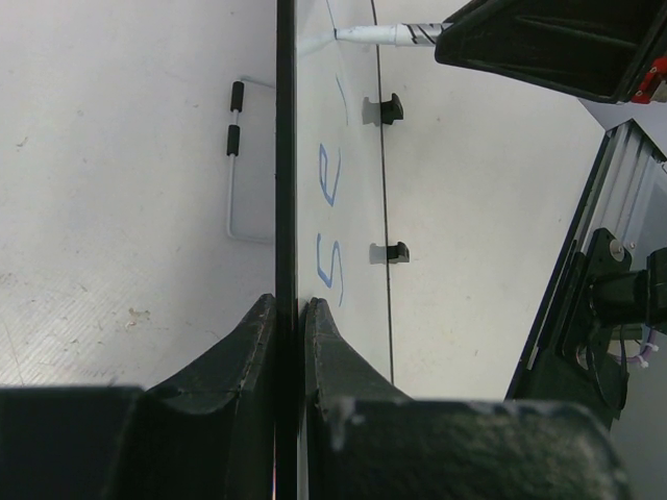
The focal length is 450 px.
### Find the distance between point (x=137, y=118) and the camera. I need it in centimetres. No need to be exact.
36 cm.

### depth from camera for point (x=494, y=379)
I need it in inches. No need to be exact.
19 in.

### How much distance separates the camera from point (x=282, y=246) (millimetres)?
131 mm.

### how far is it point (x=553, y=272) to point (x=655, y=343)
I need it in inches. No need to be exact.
8 in.

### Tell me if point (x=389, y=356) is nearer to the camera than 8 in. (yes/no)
No.

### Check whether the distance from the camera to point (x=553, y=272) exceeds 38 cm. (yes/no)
Yes.

